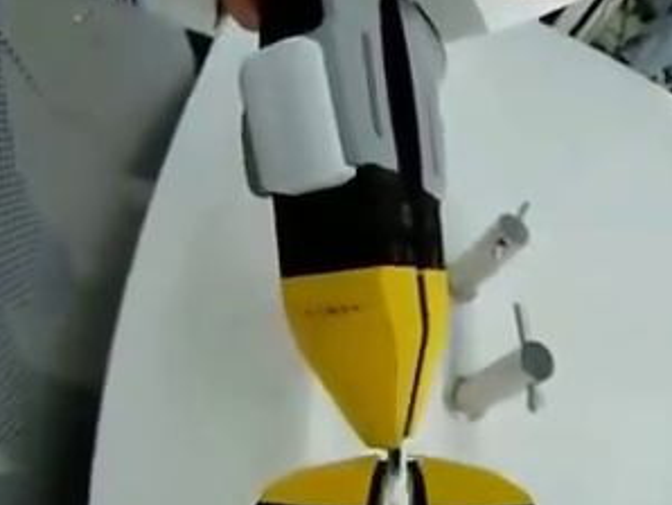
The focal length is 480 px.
the spot at (456, 125) z-depth: 14.2 in
the spot at (479, 73) observed depth: 16.4 in
the spot at (292, 100) observed depth: 3.6 in
